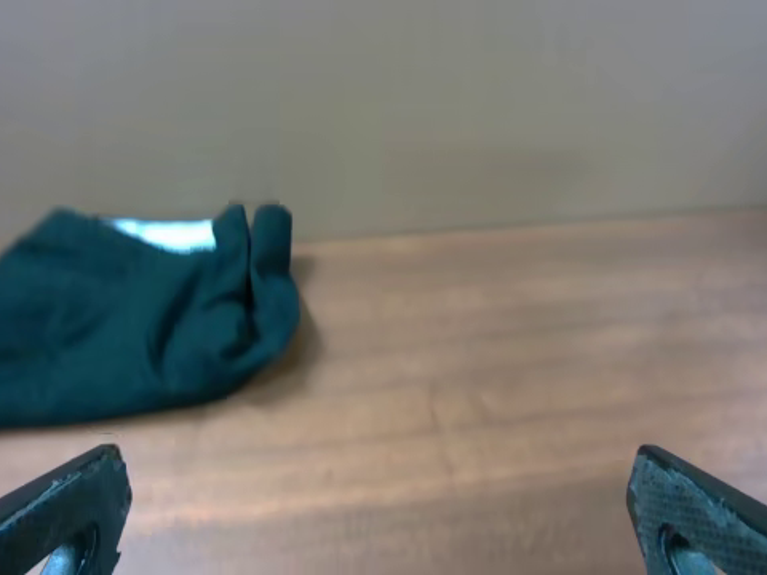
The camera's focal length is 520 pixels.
I need to know whether the black fabric at (103, 328) is less than 900 mm from the hand's fingertips. Write 1 for yes and 0 for no. 1
